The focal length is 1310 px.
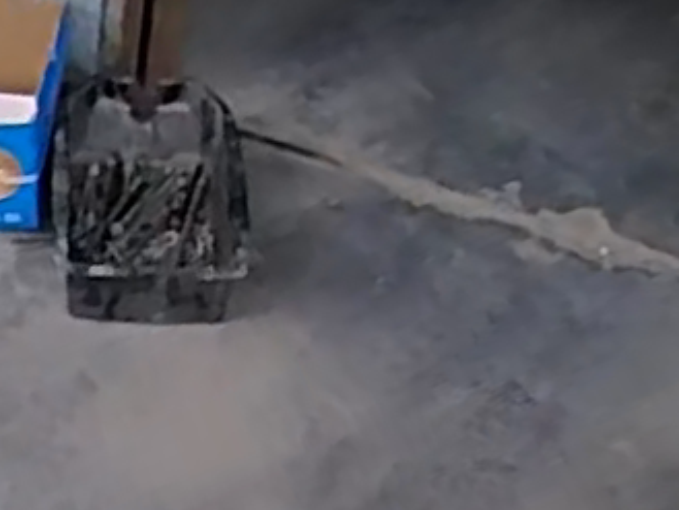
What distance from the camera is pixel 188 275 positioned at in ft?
5.194

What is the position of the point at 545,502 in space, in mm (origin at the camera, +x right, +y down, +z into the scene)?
(233, 285, 1575)

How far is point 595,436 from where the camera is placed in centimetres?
164.6

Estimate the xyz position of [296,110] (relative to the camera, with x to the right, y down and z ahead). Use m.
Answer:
(-0.066, -0.216, 1.956)

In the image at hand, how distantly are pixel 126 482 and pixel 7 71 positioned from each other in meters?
0.582

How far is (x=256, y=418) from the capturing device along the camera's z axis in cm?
159.3

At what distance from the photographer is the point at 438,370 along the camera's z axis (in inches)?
66.30

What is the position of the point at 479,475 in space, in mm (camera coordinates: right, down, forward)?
(163, 261, 1609)

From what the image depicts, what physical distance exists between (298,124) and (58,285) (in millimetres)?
497

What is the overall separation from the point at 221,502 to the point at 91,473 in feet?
0.502

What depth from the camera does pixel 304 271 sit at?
6.052 ft

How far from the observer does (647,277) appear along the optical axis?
74.42 inches

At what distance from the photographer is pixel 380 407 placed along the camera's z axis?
1628 mm

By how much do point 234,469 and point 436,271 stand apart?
425 millimetres

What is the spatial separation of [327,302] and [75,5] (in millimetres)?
529

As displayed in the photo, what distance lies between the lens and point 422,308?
1722 mm

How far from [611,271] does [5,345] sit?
84.2 centimetres

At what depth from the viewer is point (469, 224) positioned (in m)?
1.837
